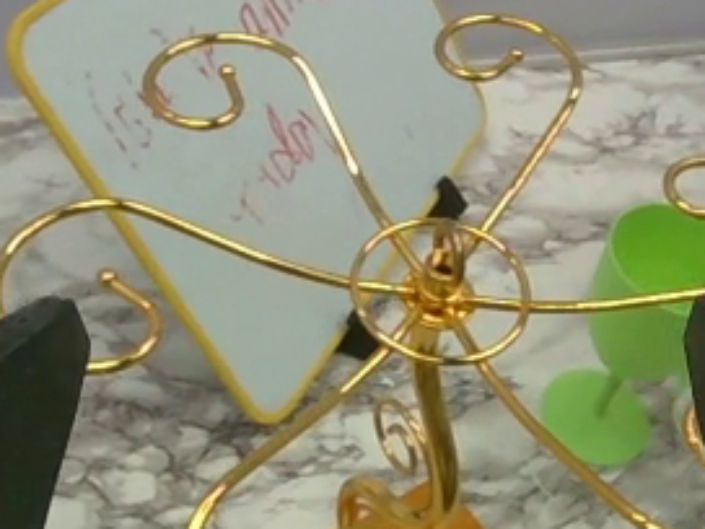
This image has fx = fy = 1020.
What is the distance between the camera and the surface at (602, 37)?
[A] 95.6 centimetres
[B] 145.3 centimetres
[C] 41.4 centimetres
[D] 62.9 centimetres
A
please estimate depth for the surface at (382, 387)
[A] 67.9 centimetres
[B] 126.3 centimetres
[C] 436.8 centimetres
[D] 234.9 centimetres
A
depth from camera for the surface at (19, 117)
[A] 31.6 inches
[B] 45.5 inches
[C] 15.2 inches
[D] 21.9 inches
A
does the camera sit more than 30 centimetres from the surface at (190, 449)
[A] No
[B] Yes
B
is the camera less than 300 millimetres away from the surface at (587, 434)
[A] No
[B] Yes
A
